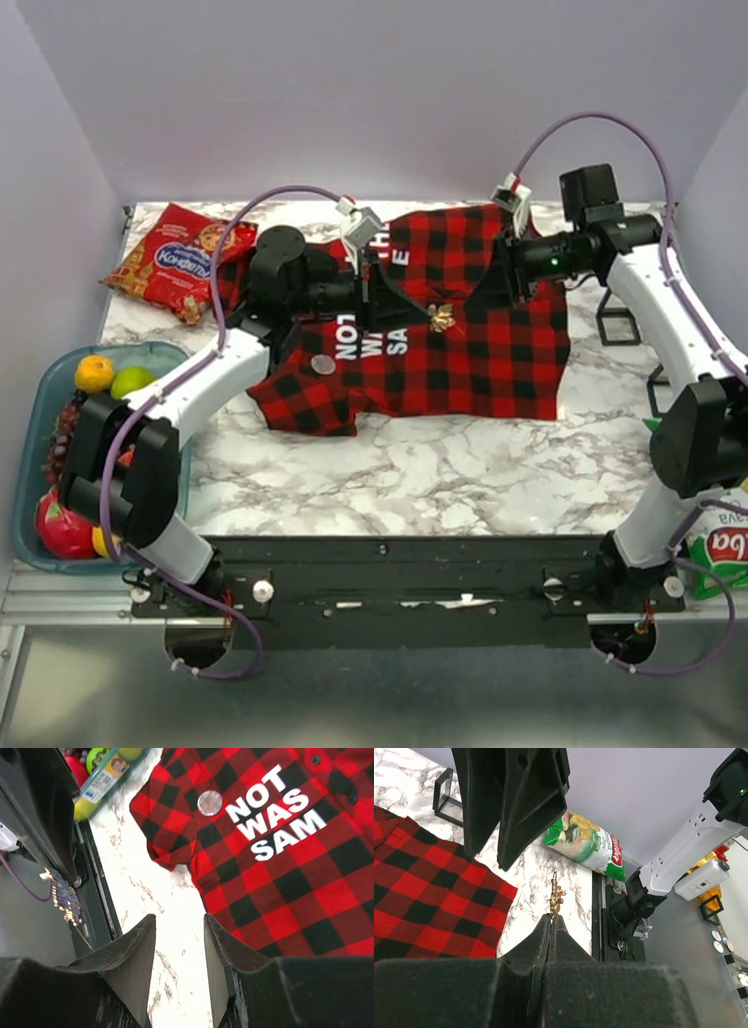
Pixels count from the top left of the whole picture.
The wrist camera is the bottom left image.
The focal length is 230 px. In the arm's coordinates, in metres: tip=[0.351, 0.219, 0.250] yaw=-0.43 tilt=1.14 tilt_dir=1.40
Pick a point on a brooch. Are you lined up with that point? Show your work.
Brooch: pixel (209, 802)
Where the gripper would land, going straight down: (254, 927)
Error right in the image ≈ -0.065 m
Error up in the image ≈ 0.218 m
Image right, in the arm's axes = (cos(yaw), sin(yaw)) = (cos(-0.43), sin(-0.43)) = (0.909, -0.417)
Image up, in the arm's axes = (-sin(yaw), cos(yaw)) = (0.417, 0.909)
Move = error right × image right + error up × image up = -0.065 × (0.909, -0.417) + 0.218 × (0.417, 0.909) = (0.032, 0.225) m
New position = tip + move = (0.351, 0.219) + (0.032, 0.225) = (0.383, 0.444) m
Distance to move = √(0.032² + 0.225²) = 0.227 m
Lined up (within 0.02 m)? 0.227 ≥ 0.02, so no
